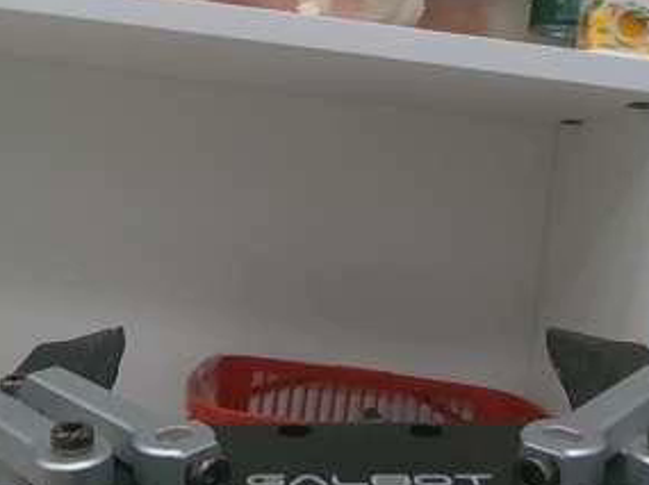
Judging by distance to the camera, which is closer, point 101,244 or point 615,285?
point 615,285

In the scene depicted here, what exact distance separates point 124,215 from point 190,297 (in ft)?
0.276

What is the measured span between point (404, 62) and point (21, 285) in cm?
38.9

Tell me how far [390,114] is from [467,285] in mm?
149

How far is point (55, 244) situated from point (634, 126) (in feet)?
1.451

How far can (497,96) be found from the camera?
56.9 centimetres

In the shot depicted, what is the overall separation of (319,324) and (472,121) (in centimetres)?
20.3

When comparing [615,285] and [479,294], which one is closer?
[615,285]

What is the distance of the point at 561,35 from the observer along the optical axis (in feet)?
1.859

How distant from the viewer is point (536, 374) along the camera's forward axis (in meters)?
0.704

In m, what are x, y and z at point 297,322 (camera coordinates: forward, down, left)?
(0.720, 0.062, 0.022)

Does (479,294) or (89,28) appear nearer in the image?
(89,28)

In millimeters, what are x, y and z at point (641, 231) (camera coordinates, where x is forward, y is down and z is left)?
(525, -7, -184)

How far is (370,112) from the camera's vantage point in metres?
0.710

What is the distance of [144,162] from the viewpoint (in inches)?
27.84

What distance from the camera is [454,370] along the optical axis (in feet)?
2.384

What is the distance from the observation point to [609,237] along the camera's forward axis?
1.893ft

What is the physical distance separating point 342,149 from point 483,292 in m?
0.160

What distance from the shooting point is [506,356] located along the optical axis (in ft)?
2.386

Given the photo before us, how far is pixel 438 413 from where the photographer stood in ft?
2.331

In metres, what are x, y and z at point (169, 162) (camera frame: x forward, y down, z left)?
(0.708, -0.064, 0.124)
